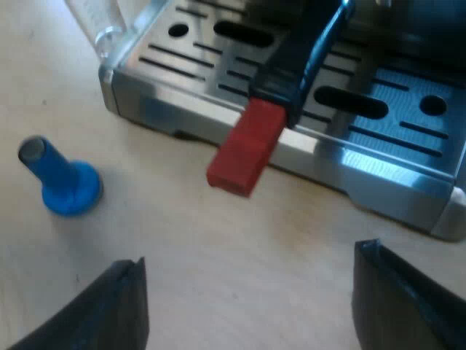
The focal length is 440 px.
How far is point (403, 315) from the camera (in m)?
0.089
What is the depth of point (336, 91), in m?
0.345
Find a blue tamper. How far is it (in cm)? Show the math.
Location: (64, 182)
Edge pixels: (18, 156), (95, 202)
Size in the image = sqrt((95 - 18)**2 + (202 - 156)**2) = 90 px
Real size ~ 7.3 cm
Depth = focal length * real size / size in the image = 440 * 7.3 / 90 = 35.7 cm
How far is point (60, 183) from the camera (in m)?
0.363
